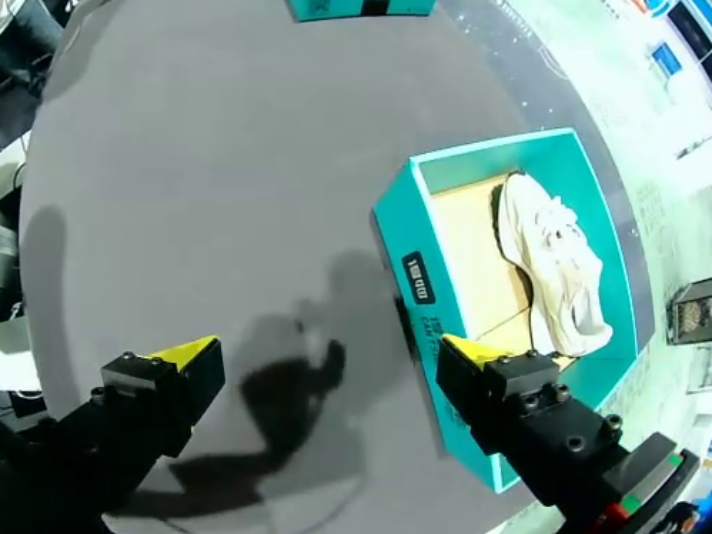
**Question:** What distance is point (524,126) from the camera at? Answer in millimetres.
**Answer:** 472 millimetres

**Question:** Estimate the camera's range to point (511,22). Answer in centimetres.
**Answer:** 53.9 centimetres

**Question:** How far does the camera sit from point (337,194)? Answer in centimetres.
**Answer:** 39.0 centimetres

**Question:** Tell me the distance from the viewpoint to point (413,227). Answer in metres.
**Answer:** 0.292 metres

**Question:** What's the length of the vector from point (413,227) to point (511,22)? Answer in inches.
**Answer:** 30.0 inches

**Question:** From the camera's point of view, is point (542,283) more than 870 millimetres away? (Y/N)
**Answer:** N

